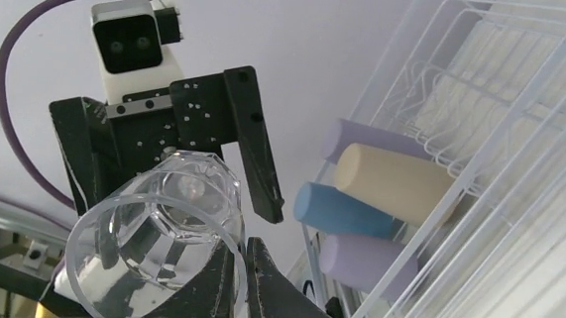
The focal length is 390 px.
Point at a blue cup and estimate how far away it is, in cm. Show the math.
Location: (324, 208)
Edge pixels: (297, 195), (388, 237)
Size in the image = √((388 - 297)² + (237 - 195)²) = 100 px
True size ≈ 14.5 cm
Distance from the camera = focal length · true size / size in the image = 390 · 14.5 / 100 = 56.5 cm
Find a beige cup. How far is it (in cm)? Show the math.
Location: (403, 185)
Edge pixels: (377, 208), (403, 154)
Size in the image = √((403 - 377)² + (208 - 154)²) = 60 px
True size ≈ 7.0 cm
Distance from the camera = focal length · true size / size in the image = 390 · 7.0 / 60 = 45.5 cm
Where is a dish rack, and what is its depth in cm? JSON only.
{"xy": [469, 79], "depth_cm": 54.7}
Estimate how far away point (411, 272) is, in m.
0.483
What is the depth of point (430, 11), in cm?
61.9
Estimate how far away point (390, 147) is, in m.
0.522
